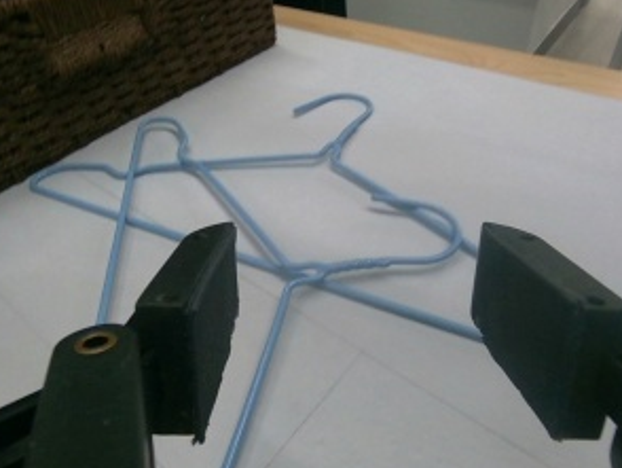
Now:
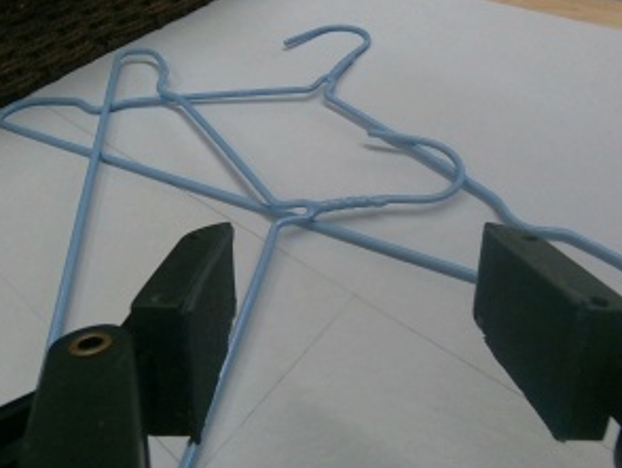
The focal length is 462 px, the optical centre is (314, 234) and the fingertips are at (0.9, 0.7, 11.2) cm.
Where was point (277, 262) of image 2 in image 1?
[291, 321]
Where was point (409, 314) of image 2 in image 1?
[412, 369]
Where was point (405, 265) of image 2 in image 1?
[408, 323]
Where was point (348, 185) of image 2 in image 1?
[354, 247]
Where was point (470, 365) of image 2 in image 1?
[470, 418]
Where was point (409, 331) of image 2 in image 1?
[413, 385]
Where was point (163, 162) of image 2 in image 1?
[184, 224]
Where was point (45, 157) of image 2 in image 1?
[75, 220]
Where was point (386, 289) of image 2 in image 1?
[391, 345]
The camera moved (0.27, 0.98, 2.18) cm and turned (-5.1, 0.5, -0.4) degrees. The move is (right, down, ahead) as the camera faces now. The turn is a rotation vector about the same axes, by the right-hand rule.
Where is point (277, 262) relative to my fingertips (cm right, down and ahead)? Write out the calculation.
In image 1: (291, 321)
Lens distortion: small
Without the rotation = (291, 321) rotated by (5.1, -0.5, 0.4) degrees = (287, 279)
Disparity in y = 279 − 262 = 17 px
Pixels from centre = 279 − 234 = 45 px
Depth = (focal length × move down − pixels from centre × move ahead) / disparity = (462 × 0.98 − 45 × 2.18) / 17 = (452.76 − 98.1) / 17 = 354.66 / 17 = 20.9 cm
Right of the camera = (x − centre x) × depth / focal length = (277 − 314) × 20.9 / 462 = -1.7 cm
Down from the camera = (y − centre y) × depth / focal length = (262 − 234) × 20.9 / 462 = 1.3 cm
Offset = (right, down, depth) − fingertips = (-1.7, 1.3, 20.9) − (0.9, 0.7, 11.2) = (-2.6, 0.6, 9.7) cm
Would closing now pinch that exact spot? no
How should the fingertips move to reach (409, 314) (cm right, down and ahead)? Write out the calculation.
In image 1: (412, 369)
Lens distortion: small, but the shift is too small to rely on once the turn is undone
Estimated depth ≈ 19.1 cm
Right of the camera = (x − centre x) × depth / focal length = (409 − 314) × 19.1 / 462 = 3.9 cm
Down from the camera = (y − centre y) × depth / focal length = (314 − 234) × 19.1 / 462 = 3.3 cm
Offset = (right, down, depth) − fingertips = (3.9, 3.3, 19.1) − (0.9, 0.7, 11.2) = (3.0, 2.6, 7.9) cm
Would closing now pinch that exact spot? no
